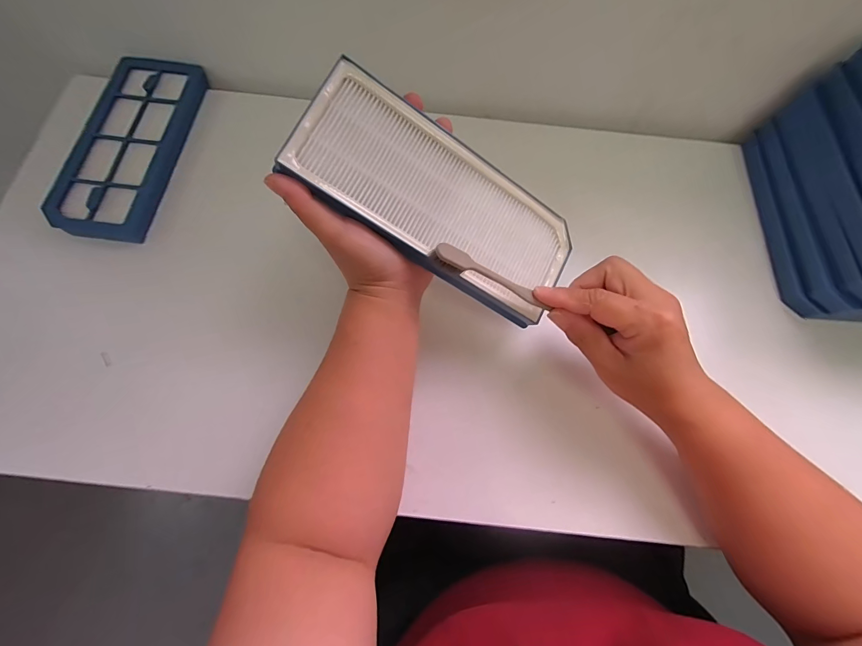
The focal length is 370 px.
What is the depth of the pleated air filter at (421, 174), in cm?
25.6
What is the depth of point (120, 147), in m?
0.350
